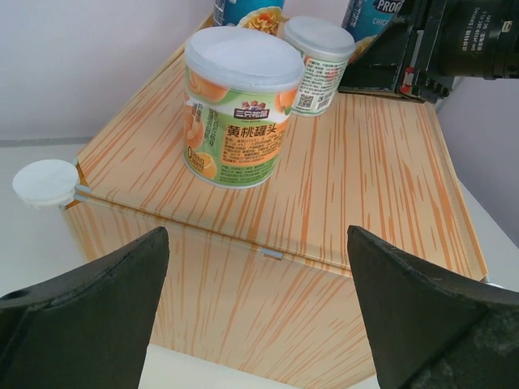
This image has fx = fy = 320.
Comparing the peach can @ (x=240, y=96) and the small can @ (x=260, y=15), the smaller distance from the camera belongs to the peach can.
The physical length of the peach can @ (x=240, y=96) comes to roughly 10.9 centimeters.
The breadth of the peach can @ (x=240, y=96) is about 6.8 centimeters.
